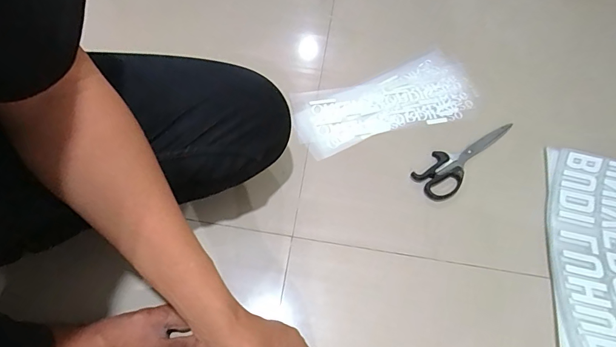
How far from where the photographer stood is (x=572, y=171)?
1.877ft

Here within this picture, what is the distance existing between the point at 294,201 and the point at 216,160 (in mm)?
171

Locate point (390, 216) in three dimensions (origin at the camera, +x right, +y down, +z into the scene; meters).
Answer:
(0.117, 0.062, 0.545)

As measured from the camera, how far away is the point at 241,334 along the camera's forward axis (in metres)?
0.36

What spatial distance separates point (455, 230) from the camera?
53.5 cm

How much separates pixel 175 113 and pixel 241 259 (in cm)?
22.6

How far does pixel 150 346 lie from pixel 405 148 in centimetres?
42.8

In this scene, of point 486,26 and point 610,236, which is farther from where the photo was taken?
point 486,26

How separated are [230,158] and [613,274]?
0.51 meters

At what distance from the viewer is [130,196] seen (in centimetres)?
32.8

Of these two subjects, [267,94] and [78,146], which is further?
[267,94]

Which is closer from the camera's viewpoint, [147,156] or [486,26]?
[147,156]

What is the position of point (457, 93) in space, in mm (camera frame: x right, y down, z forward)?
(253, -136, 650)

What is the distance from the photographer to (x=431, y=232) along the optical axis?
0.54m

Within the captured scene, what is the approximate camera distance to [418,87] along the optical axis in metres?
0.65

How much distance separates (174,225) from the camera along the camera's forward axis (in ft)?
1.14

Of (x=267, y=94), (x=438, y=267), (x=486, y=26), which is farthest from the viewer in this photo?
(x=486, y=26)

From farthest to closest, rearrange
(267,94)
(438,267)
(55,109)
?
(438,267) → (267,94) → (55,109)

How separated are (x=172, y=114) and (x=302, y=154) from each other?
23.2cm

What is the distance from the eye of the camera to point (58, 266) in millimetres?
559

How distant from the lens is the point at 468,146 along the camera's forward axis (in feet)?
1.94

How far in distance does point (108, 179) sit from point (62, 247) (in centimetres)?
32.8

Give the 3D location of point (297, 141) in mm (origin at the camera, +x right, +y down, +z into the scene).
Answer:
(-16, -50, 593)
